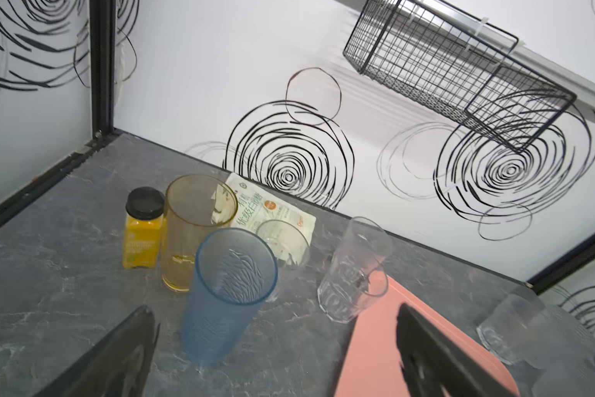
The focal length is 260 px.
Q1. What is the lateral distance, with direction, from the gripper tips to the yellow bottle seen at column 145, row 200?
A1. left by 15.5 cm

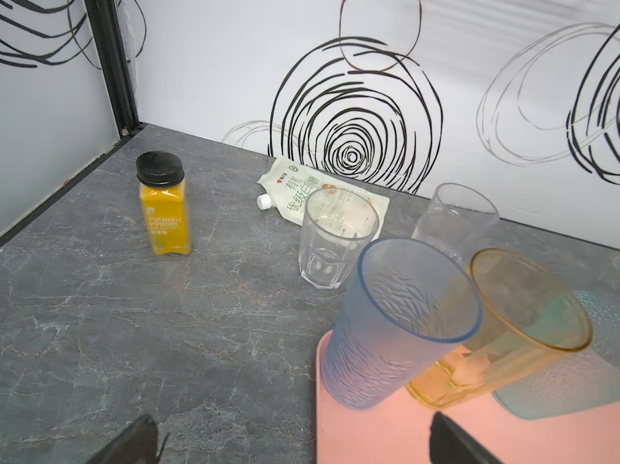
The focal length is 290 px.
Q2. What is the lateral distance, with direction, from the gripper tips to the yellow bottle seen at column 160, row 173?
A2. left by 12.4 cm

